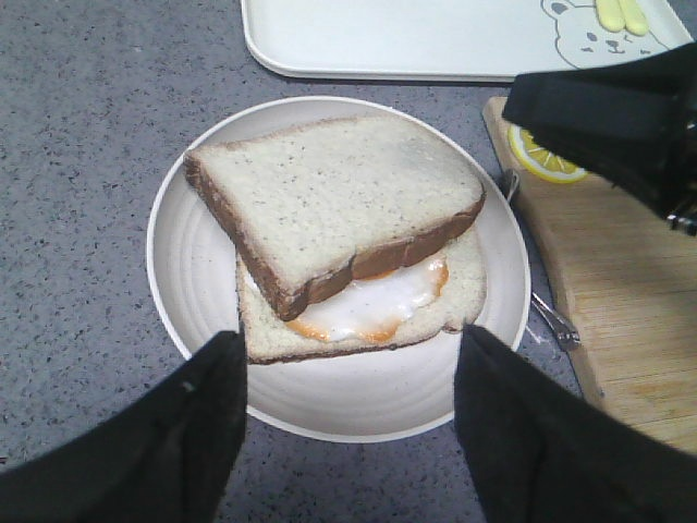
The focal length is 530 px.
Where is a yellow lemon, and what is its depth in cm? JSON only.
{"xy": [555, 169], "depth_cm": 34.6}
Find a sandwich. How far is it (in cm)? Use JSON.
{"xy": [346, 215], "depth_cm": 25.9}
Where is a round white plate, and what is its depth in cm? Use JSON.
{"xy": [388, 394], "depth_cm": 26.3}
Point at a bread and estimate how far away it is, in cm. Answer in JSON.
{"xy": [325, 204], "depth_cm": 26.1}
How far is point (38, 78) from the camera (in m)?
0.325
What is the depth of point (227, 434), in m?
0.099
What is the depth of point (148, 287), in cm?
27.3
